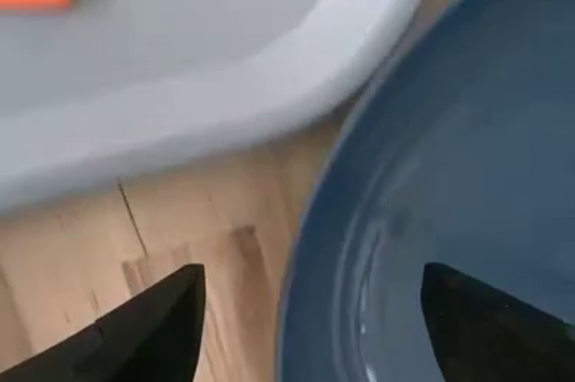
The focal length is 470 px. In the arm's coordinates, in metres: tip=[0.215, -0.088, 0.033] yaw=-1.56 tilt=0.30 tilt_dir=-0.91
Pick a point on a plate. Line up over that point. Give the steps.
Plate: at (532, 167)
Spot straight below the gripper: (269, 234)
Error right in the picture ≈ 0.101 m
Error up in the picture ≈ 0.021 m
Picture right, in the arm's axes = (cos(yaw), sin(yaw)) = (cos(-1.56), sin(-1.56)) = (0.011, -1.000)
Picture up, in the arm's axes = (-sin(yaw), cos(yaw)) = (1.000, 0.011)
Move = error right × picture right + error up × picture up = 0.101 × (0.011, -1.000) + 0.021 × (1.000, 0.011) = (0.022, -0.101) m
Target = tip + move = (0.215, -0.088) + (0.022, -0.101) = (0.237, -0.189) m
Distance to move = √(0.022² + (-0.101)²) = 0.103 m
Lined up before moving (within 0.02 m)? 0.103 ≥ 0.02, so no
